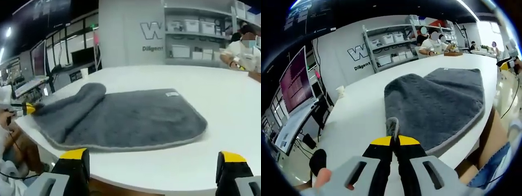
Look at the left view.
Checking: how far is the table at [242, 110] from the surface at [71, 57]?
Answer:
The distance from the table at [242, 110] to the surface at [71, 57] is 4.79 m.
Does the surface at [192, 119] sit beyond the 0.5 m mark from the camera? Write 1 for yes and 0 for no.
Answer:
0
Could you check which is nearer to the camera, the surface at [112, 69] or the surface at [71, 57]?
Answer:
Between the surface at [112, 69] and the surface at [71, 57], the one that comes first in depth is the surface at [112, 69].
